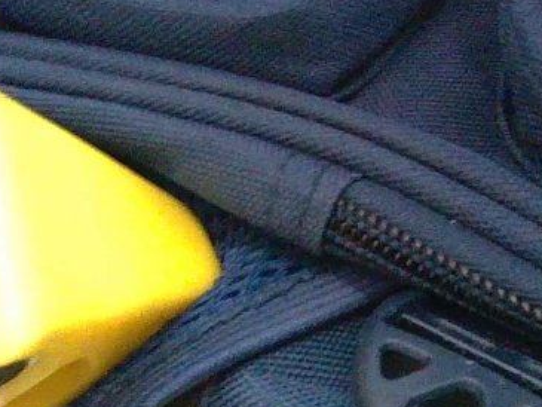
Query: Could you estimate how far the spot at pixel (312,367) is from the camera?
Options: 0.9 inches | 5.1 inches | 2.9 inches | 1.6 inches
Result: 2.9 inches
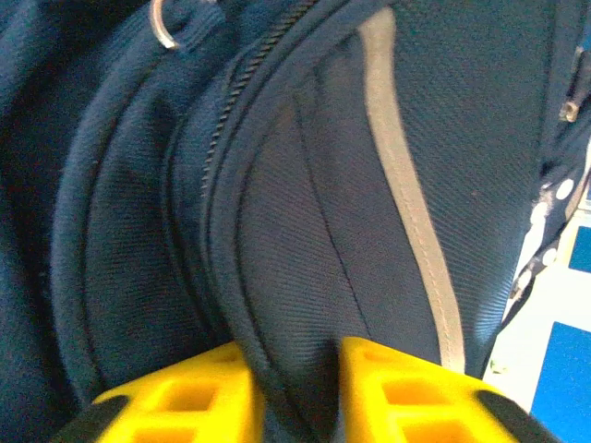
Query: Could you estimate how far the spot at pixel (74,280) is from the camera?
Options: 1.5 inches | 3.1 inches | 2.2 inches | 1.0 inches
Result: 3.1 inches
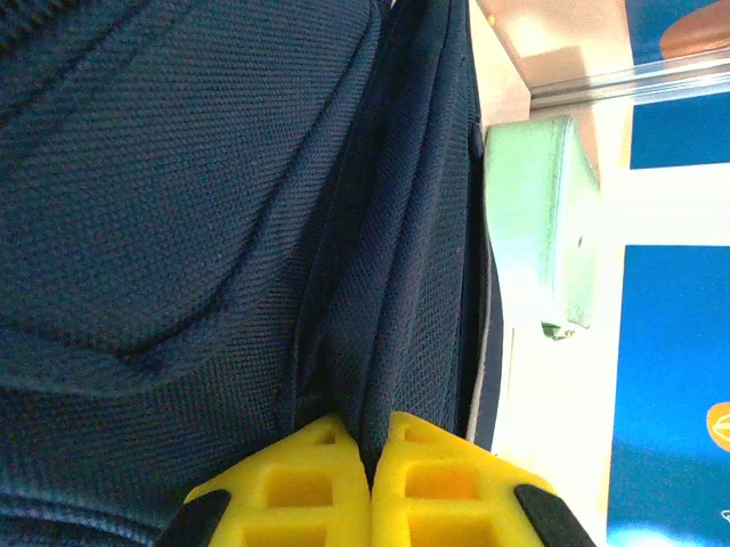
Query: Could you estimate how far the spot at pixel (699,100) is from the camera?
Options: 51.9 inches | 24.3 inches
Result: 24.3 inches
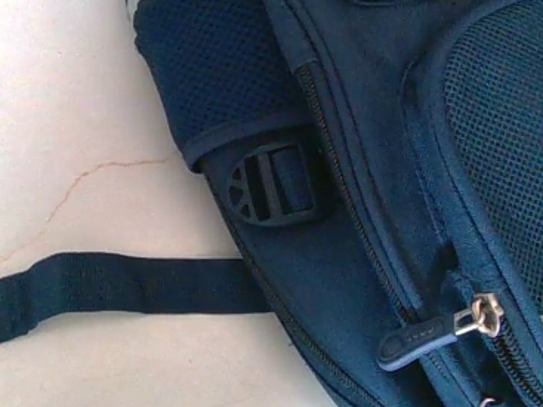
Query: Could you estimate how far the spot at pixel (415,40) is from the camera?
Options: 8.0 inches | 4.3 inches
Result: 8.0 inches
